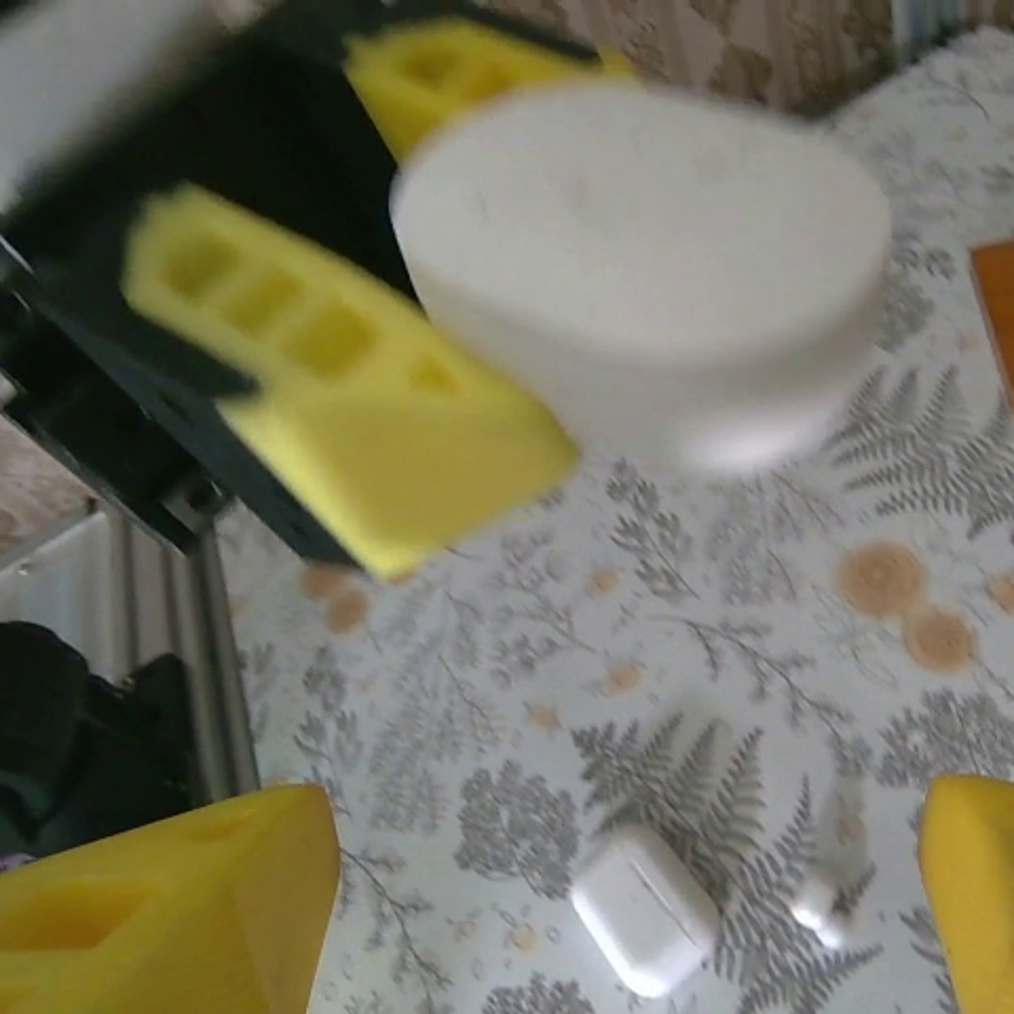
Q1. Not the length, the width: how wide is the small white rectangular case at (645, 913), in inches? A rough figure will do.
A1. Roughly 2 in.

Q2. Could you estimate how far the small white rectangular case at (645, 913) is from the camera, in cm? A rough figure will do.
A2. It's 31 cm away.

